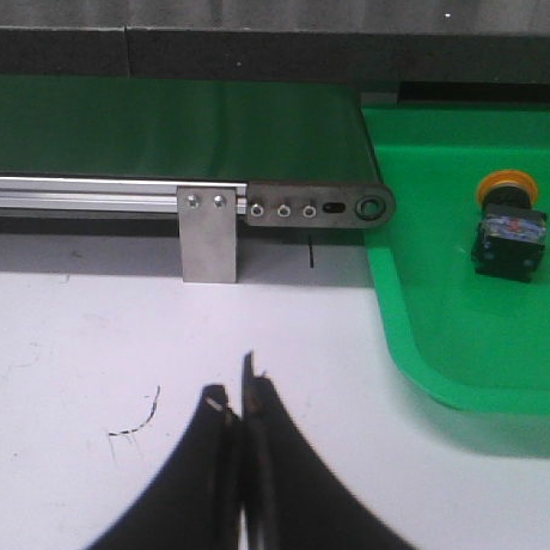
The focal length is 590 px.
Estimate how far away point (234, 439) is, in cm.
9.2
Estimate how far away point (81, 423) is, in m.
0.28
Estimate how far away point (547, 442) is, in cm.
27.0
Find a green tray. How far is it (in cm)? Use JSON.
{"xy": [490, 344], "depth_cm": 32.0}
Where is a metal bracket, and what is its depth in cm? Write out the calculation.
Pixel: (206, 208)
Edges: (179, 234), (236, 234)
Span in the image = 236 - 179 = 57 px
Actual span: about 3.3 cm
Distance from the camera = focal length * actual span / span in the image = 590 * 3.3 / 57 = 34.2 cm
